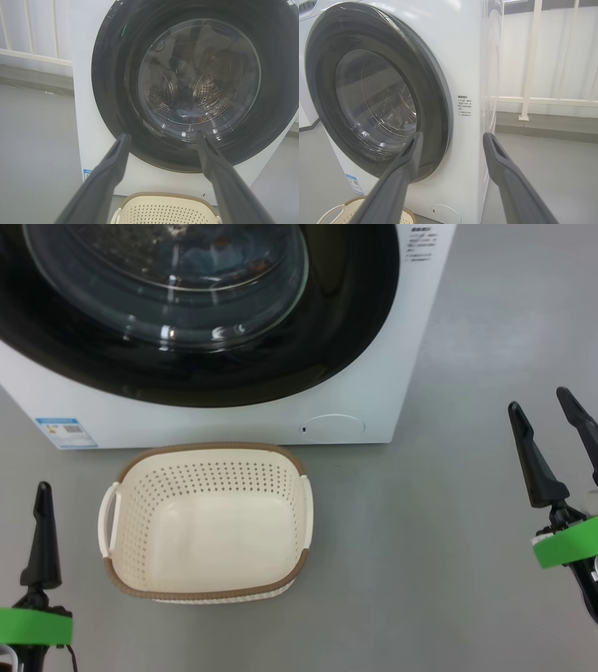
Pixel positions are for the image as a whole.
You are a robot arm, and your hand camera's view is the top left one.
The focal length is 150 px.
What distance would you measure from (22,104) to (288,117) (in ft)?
4.592

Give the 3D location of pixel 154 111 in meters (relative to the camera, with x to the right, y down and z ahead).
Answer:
(0.014, 0.000, 0.425)

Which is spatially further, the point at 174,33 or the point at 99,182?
the point at 174,33

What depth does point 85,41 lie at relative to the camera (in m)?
0.347

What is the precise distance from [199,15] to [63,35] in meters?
1.169

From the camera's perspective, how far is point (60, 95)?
4.179ft

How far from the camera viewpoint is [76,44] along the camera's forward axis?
0.352 m

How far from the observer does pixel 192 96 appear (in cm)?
40.8

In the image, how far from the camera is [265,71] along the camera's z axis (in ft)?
1.066

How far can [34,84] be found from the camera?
1.225 metres

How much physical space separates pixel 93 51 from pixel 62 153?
606 mm

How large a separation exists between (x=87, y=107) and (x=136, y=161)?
216 millimetres

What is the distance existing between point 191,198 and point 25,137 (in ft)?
2.771

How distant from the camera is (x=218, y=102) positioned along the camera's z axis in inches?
16.14

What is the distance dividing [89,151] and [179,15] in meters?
0.436

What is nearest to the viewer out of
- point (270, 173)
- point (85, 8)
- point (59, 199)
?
point (85, 8)

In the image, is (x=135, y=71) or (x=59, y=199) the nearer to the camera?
(x=135, y=71)

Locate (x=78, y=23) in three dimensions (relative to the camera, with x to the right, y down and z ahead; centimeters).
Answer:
(-14.4, -18.3, 33.2)

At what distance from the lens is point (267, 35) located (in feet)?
0.934

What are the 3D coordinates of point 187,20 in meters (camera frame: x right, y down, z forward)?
(0.079, -0.189, 0.311)

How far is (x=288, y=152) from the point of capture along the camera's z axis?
100.9 cm

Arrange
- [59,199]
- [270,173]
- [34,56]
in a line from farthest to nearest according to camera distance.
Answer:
[34,56], [270,173], [59,199]

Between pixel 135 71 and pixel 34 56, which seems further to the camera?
pixel 34 56
